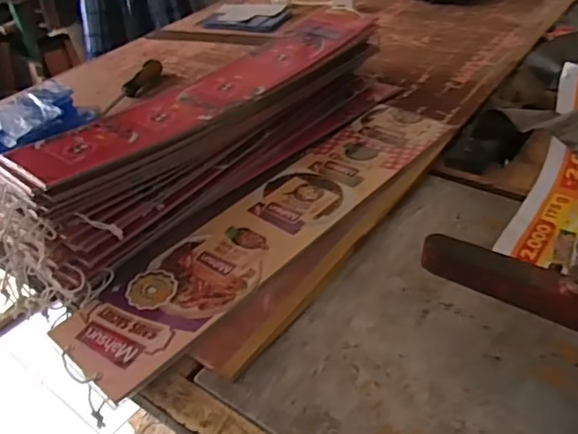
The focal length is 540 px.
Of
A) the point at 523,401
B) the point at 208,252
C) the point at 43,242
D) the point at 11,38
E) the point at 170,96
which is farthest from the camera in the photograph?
the point at 11,38

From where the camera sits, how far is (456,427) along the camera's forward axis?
0.440m

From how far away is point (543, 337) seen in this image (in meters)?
0.502

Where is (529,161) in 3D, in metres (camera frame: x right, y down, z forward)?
(0.312, -0.072, 0.704)

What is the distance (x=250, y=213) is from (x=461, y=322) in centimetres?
27.5

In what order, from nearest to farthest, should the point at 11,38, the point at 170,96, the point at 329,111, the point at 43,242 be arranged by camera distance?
the point at 43,242 < the point at 170,96 < the point at 329,111 < the point at 11,38

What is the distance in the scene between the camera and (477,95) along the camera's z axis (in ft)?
2.755

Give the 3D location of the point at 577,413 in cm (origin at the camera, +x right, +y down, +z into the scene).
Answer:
(23.3, 15.8, 43.9)

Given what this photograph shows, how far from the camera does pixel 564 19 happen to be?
103.9 cm

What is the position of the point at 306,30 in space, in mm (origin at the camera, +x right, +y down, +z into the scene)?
(28, -293, 854)

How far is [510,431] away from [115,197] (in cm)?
44.1

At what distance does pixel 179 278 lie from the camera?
0.584 metres

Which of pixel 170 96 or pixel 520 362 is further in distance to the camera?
pixel 170 96

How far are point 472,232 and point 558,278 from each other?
0.194 meters

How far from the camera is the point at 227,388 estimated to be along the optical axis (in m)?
0.485

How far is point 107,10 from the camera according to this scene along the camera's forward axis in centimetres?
215.7

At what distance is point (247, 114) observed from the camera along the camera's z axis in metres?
0.690

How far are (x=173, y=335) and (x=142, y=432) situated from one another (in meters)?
1.078

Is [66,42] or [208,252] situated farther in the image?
[66,42]

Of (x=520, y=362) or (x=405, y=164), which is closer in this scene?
(x=520, y=362)

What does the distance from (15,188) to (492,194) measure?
542 mm

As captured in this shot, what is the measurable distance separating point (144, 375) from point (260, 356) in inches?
4.22

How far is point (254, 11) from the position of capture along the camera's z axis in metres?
1.260
